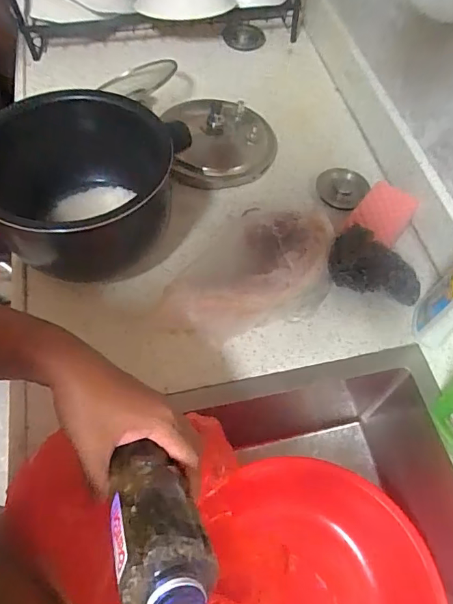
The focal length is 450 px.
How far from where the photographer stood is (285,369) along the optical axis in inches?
21.99

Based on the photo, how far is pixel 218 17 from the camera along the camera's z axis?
2.937 feet

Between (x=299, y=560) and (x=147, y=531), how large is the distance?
0.46 metres

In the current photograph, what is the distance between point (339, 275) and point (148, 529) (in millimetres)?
416

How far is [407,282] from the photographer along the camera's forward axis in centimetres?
58.6

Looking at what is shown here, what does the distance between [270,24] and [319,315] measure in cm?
71.0

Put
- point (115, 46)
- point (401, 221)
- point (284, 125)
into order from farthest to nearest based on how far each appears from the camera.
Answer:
point (115, 46) > point (284, 125) > point (401, 221)

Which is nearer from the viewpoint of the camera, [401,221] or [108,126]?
[108,126]

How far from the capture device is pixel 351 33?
860 mm

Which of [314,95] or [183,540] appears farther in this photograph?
[314,95]

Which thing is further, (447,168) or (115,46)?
(115,46)

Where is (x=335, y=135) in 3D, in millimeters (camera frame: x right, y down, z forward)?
(190, -290, 793)

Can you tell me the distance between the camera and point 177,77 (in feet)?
2.80

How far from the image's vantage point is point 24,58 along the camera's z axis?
0.84 metres

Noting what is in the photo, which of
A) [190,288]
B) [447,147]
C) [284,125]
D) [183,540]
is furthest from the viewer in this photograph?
[284,125]

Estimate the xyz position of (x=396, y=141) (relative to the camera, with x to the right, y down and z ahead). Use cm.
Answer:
(27.4, -25.7, 72.6)

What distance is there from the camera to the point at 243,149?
2.409 feet

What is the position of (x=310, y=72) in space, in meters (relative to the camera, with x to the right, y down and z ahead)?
(0.169, -0.460, 0.913)

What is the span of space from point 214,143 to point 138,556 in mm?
638

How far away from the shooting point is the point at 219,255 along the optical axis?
0.59 metres

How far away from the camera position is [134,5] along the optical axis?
2.802 feet

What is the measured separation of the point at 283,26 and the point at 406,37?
36.9 cm

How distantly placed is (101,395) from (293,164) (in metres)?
0.57
